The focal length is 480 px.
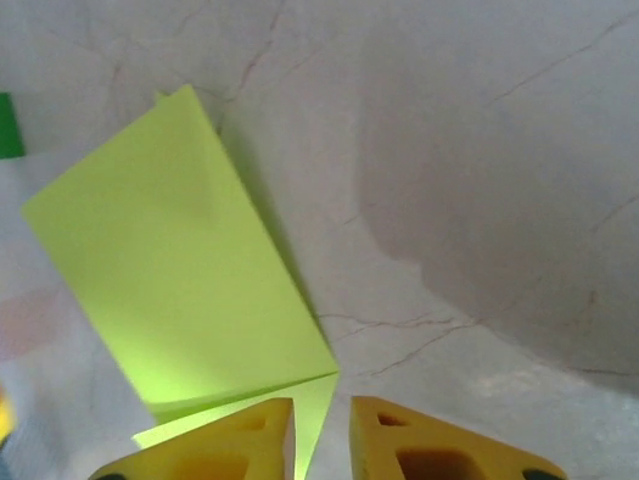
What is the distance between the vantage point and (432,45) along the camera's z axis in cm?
9.3

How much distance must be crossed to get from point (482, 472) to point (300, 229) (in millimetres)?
81

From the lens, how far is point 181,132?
0.431 feet

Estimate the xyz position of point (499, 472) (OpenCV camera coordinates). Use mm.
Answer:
(24, 31, 63)

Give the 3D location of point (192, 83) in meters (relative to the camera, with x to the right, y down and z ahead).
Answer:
(-0.037, -0.046, 0.141)

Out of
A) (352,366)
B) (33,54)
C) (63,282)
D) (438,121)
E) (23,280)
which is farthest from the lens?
(23,280)

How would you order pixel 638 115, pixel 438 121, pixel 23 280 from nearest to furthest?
pixel 638 115
pixel 438 121
pixel 23 280

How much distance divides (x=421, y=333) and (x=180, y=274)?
7.7 cm

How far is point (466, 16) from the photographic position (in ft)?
0.286

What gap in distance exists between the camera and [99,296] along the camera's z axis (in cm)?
17.0

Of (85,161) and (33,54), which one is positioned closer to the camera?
(85,161)

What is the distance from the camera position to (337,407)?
14.4cm

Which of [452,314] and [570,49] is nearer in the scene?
[570,49]

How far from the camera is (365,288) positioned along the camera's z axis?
123 mm

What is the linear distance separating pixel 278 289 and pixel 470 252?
2.29 inches

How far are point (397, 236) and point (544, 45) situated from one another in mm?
49

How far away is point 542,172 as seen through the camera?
8.7 centimetres

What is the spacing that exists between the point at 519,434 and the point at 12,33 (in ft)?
0.808

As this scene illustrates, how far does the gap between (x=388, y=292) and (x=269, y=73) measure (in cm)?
6.3

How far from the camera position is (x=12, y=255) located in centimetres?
30.6

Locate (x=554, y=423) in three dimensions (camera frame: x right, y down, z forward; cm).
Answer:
(5.0, 3.9, 10.1)

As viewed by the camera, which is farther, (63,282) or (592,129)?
(63,282)

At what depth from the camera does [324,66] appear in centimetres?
11.0
